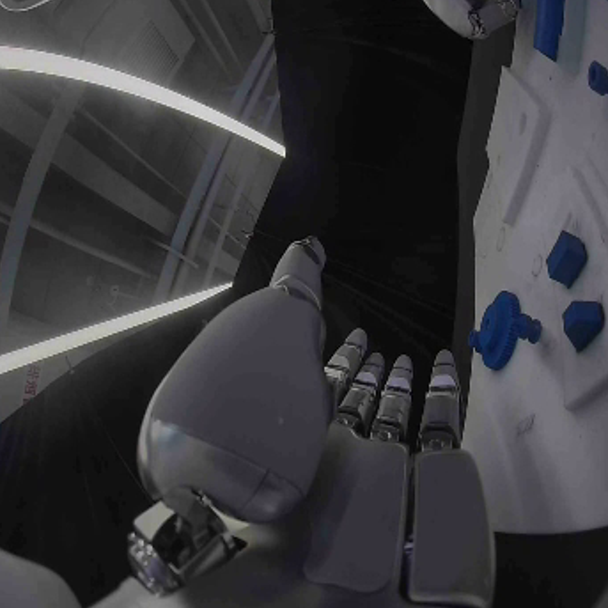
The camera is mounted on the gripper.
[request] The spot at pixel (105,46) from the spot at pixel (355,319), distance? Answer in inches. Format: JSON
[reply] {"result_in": 100.2}
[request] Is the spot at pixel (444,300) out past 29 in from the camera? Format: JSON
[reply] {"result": true}
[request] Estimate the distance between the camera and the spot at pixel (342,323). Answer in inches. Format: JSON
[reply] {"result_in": 41.9}
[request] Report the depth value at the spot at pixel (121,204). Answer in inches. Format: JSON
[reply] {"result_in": 65.3}
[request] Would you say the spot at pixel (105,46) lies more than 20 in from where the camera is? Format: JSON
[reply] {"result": true}
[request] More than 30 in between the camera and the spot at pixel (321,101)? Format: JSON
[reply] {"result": true}
